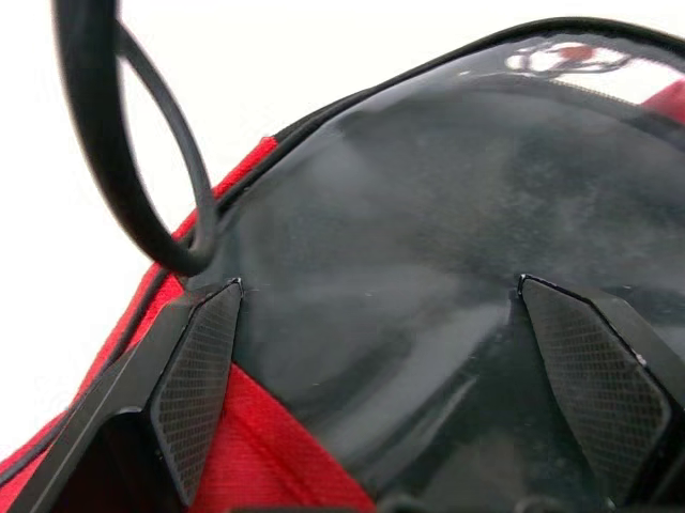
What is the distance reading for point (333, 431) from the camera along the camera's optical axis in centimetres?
9.0

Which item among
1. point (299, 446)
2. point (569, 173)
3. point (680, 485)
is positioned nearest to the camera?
point (680, 485)

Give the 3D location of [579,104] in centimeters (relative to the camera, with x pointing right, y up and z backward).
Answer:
(7.8, 4.9, -13.4)

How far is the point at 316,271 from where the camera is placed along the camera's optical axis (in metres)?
0.112

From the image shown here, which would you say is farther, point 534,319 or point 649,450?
point 534,319

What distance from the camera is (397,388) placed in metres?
0.095

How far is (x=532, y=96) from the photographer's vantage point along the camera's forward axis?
137mm

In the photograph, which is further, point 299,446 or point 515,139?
point 515,139

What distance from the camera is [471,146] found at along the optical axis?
0.423ft

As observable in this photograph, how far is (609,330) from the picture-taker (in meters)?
0.073

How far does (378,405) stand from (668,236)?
90 millimetres

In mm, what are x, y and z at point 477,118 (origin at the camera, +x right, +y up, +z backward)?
(45, 44, -133)

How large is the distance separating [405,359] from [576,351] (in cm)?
3.6

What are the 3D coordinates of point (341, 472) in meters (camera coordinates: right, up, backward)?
(0.001, -0.041, -0.080)

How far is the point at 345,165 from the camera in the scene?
0.420ft

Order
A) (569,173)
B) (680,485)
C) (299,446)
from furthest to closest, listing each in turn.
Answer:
(569,173) → (299,446) → (680,485)

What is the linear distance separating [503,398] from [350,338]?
37 millimetres

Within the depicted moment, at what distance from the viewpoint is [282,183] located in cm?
12.4

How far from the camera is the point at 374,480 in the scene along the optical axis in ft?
0.270

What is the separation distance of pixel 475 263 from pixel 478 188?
25mm

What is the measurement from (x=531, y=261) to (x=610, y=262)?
21mm

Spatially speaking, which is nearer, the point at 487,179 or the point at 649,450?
the point at 649,450

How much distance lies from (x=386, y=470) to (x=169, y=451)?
0.141 ft
